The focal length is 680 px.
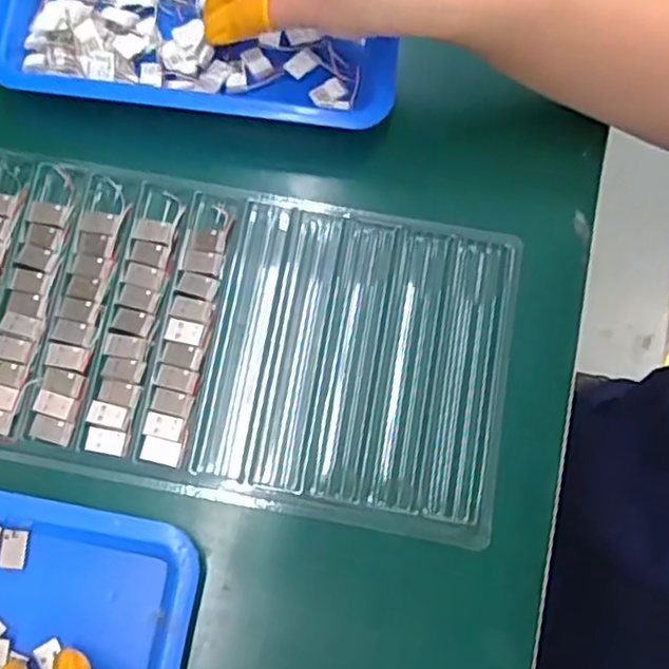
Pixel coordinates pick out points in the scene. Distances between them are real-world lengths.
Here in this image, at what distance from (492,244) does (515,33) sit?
0.10m

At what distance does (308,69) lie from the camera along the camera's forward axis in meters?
0.40

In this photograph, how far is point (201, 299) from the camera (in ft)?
1.14

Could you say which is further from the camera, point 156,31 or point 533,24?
point 156,31

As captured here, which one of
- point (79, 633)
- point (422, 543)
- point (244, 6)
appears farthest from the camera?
point (244, 6)

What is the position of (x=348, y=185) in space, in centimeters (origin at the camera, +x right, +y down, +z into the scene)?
(0.7, -8.5, 41.4)

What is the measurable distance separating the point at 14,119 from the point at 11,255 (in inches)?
3.89

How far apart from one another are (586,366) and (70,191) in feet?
3.27

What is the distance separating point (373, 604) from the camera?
328mm

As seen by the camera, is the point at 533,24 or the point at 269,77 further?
the point at 269,77

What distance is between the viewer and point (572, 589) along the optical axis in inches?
13.77

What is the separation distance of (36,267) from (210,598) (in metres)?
0.19

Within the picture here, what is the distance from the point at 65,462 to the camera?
1.045 feet

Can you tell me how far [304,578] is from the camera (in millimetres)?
325

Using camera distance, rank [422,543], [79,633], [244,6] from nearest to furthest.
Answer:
[79,633]
[422,543]
[244,6]

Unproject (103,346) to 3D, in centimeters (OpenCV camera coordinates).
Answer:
(-11.7, 0.7, 33.5)

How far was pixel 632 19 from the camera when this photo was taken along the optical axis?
1.151ft

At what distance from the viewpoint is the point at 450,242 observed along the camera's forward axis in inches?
14.70

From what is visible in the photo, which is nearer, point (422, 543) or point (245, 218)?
point (422, 543)

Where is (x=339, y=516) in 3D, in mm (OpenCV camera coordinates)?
(2, 90, 328)

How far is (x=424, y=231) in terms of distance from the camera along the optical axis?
37.4 cm

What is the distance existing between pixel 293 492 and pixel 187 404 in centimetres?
6.8

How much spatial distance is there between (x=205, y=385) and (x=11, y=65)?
0.20 metres
